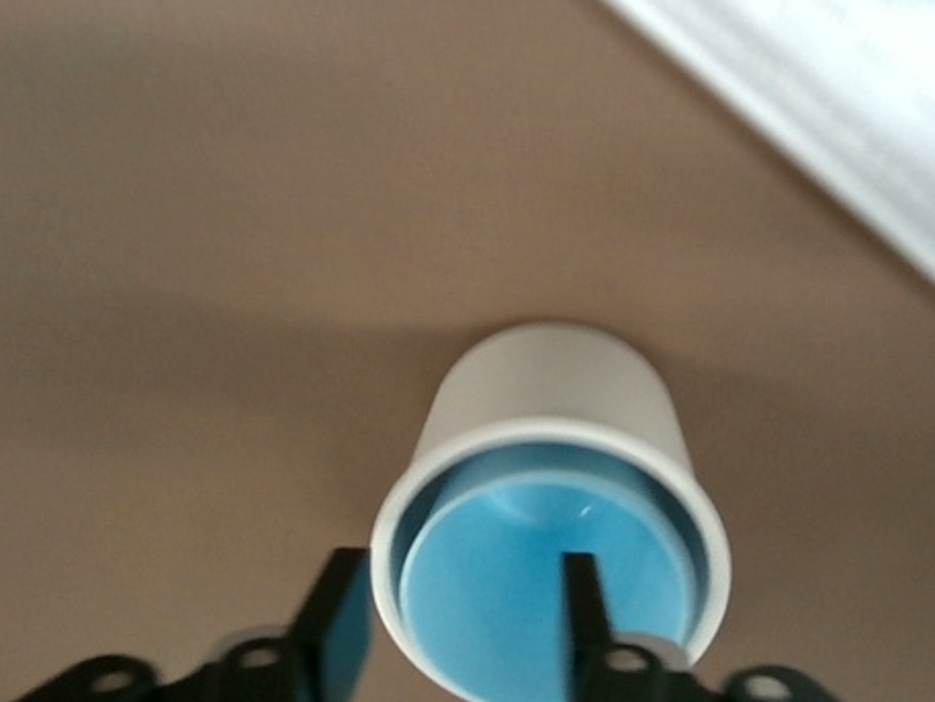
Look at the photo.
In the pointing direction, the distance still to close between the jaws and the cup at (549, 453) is 3.7 cm.
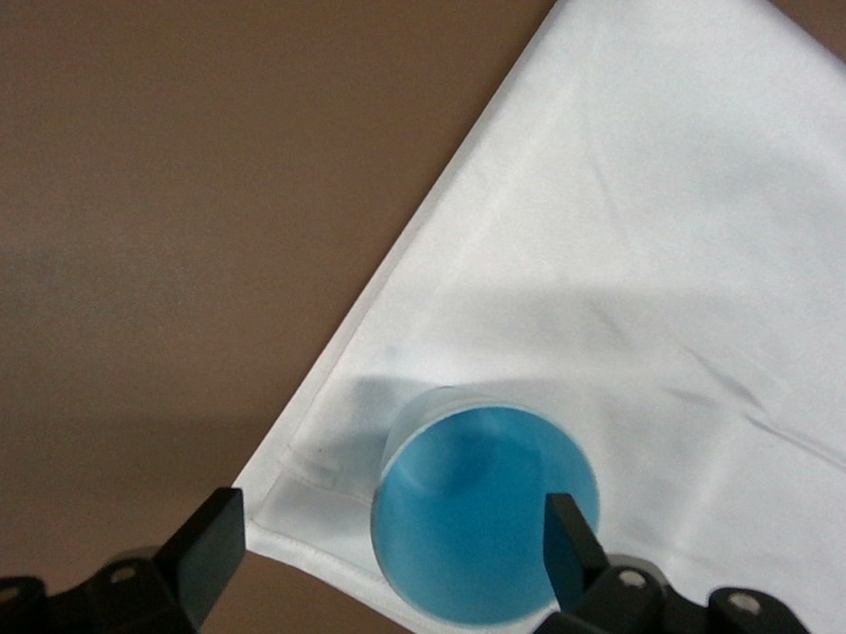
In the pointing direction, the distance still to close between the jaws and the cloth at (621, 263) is 10.3 cm.
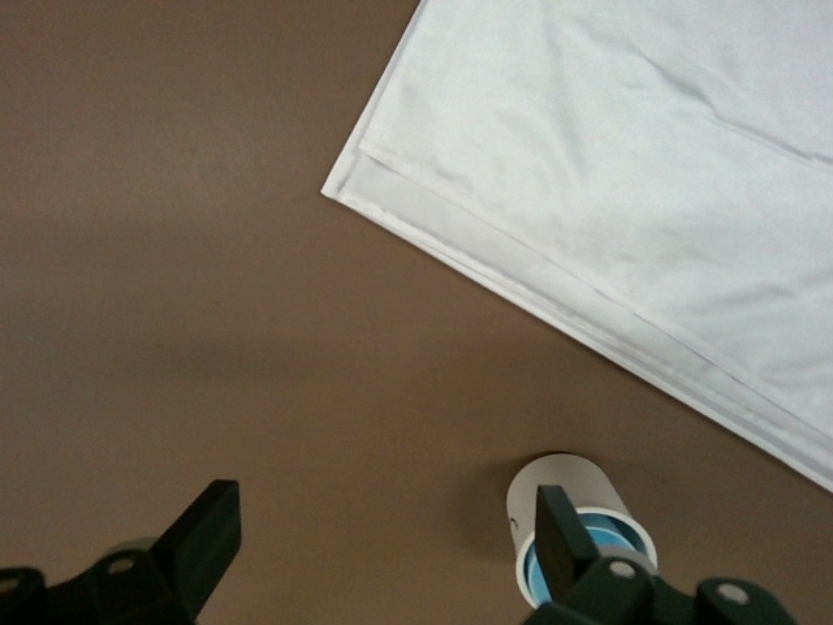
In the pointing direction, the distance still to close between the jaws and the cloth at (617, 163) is 21.2 cm.
